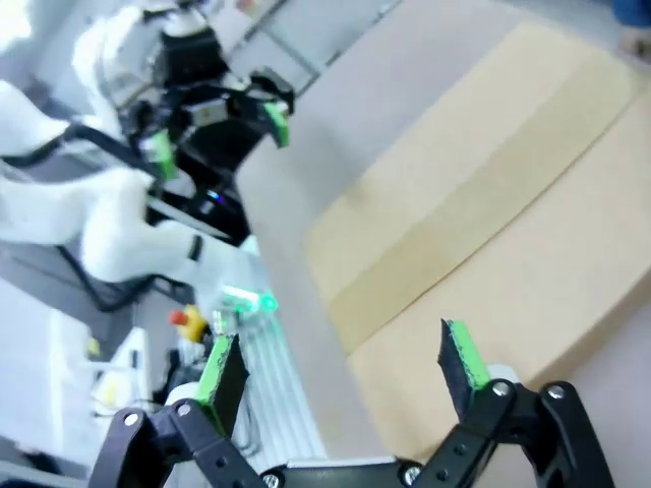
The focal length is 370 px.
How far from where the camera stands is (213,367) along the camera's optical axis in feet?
0.382

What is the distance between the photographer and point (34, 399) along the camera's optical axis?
0.661m

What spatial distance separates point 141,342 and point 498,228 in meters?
0.976

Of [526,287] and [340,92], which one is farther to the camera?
[340,92]

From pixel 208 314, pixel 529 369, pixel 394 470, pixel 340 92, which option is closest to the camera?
pixel 394 470

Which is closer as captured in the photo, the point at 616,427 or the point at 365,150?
the point at 616,427

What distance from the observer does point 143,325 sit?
290.7 cm

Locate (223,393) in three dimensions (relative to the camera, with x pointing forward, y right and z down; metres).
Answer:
(0.112, -0.034, 0.046)

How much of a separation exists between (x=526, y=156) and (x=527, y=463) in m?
0.255

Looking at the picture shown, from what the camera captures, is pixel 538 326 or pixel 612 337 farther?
pixel 612 337

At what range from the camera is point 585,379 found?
0.241 metres

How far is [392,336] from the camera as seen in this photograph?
0.273 m

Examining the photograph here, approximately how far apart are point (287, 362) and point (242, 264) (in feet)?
0.752

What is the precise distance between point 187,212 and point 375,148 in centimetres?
161.1

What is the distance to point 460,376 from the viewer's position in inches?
4.44

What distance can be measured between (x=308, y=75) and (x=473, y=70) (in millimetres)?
2531

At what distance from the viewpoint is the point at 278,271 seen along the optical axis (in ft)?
1.866

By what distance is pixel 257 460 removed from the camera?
25.29 inches

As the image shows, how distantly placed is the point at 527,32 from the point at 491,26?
0.222 meters

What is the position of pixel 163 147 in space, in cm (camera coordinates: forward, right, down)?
(25.9, -12.5, -8.0)

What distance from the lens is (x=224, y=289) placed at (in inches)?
29.05

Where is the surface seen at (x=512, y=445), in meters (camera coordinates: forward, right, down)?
(0.266, 0.162, 0.170)

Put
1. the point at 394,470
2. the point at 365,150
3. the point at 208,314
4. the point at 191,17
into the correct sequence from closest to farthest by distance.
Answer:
the point at 394,470 → the point at 191,17 → the point at 365,150 → the point at 208,314
